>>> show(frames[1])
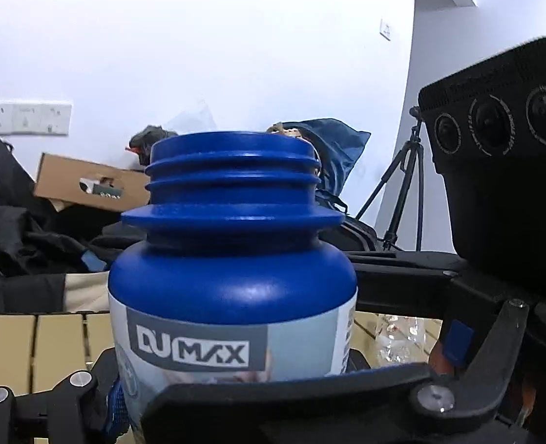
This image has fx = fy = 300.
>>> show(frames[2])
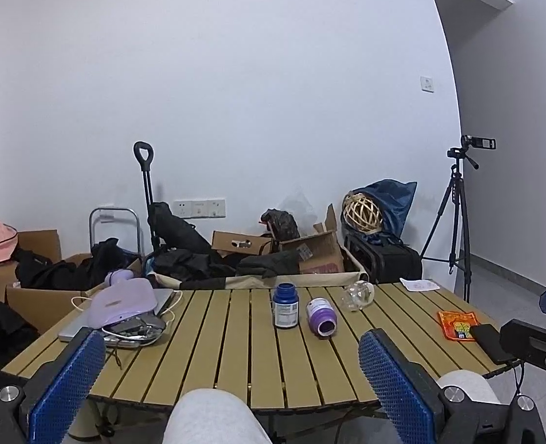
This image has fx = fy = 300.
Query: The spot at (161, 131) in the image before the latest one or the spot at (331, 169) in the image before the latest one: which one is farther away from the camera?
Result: the spot at (331, 169) in the image before the latest one
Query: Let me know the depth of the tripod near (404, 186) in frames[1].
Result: around 109.9 centimetres
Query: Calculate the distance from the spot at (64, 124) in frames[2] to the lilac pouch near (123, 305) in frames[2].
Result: around 124.2 centimetres
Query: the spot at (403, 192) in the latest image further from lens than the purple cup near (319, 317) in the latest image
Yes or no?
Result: yes
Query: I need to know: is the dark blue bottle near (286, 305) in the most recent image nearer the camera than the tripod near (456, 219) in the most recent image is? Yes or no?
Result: yes
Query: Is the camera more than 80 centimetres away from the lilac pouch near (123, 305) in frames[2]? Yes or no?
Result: no
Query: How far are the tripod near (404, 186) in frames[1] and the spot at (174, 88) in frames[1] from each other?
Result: around 88.7 centimetres
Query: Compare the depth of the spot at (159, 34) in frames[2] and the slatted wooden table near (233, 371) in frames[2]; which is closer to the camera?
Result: the slatted wooden table near (233, 371) in frames[2]
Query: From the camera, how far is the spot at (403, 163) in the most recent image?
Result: around 148.0 centimetres
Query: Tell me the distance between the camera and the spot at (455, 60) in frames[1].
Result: around 112.4 centimetres
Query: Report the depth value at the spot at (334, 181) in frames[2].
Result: around 146.1 centimetres
